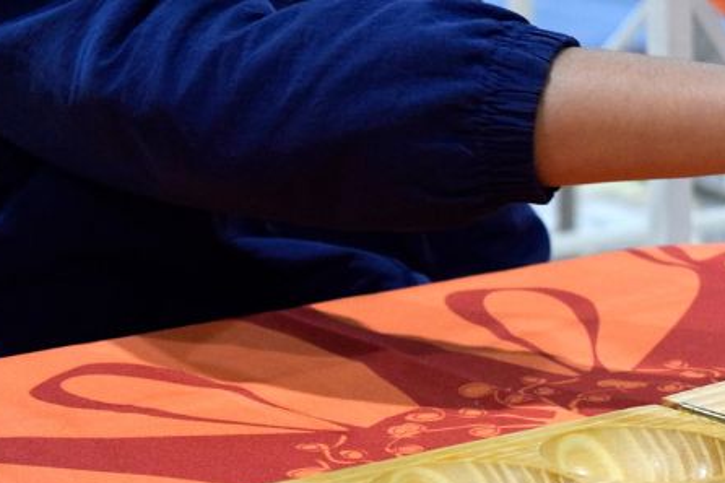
The length of the ribbed cuff is about eight centimetres.
